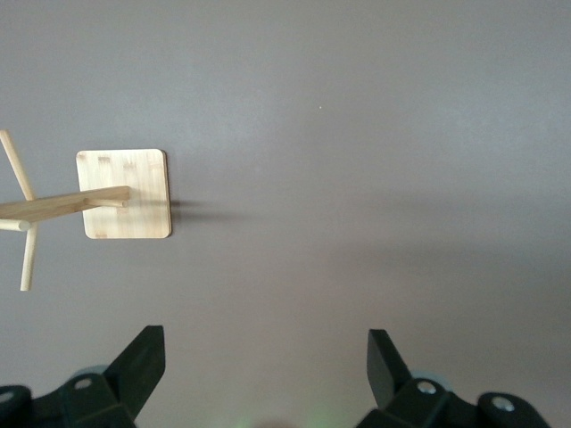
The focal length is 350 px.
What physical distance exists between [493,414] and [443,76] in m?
0.590

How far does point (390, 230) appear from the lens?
61.4cm

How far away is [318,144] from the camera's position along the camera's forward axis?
595 millimetres

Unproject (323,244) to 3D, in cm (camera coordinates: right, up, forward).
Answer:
(6.3, -4.9, 62.4)

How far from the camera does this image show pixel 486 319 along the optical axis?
63.4cm

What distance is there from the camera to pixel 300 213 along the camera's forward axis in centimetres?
61.7

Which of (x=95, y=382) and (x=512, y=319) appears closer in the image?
(x=95, y=382)

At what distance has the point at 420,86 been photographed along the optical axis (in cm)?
57.1

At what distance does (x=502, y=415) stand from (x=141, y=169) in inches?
24.40

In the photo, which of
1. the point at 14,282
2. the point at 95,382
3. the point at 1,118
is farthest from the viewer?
the point at 14,282

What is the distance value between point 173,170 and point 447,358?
2.020 feet

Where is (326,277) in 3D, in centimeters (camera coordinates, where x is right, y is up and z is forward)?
(6.9, -11.0, 63.5)

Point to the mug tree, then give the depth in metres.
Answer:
(107, 201), 0.483 metres

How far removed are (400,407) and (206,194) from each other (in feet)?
1.834

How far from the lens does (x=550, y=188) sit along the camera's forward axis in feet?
1.937

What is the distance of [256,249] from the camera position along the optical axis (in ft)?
2.073

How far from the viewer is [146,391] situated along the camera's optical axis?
133mm

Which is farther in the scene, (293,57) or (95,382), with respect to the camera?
(293,57)
